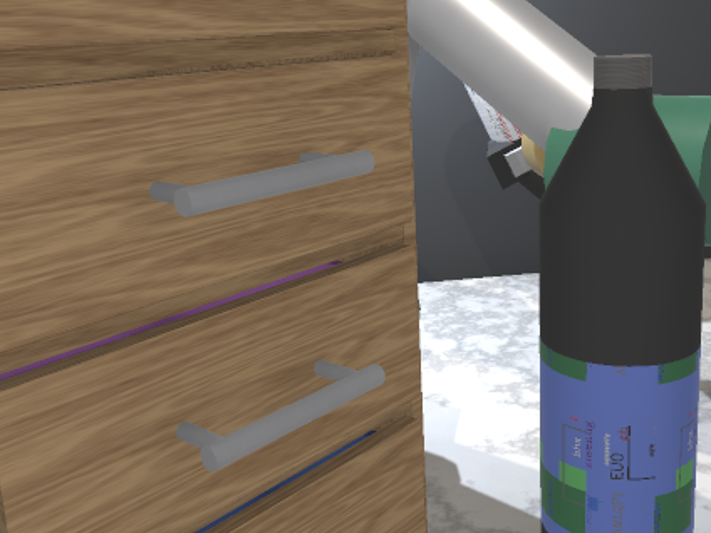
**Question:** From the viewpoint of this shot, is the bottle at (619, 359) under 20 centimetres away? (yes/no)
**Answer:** No

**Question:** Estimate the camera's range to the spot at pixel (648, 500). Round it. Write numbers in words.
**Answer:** Forty-seven centimetres

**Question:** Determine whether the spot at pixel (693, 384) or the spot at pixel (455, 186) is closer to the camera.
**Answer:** The spot at pixel (693, 384)

